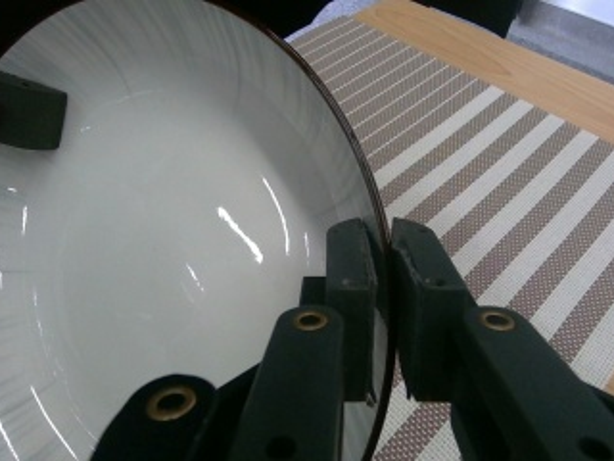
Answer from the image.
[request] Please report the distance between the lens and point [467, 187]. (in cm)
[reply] Close to 23.0 centimetres.
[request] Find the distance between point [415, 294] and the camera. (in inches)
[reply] Around 2.9 inches.
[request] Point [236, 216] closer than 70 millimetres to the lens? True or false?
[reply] false
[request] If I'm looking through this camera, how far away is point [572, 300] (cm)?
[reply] The depth is 18.3 centimetres.
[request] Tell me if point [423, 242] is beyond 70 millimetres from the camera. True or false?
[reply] true
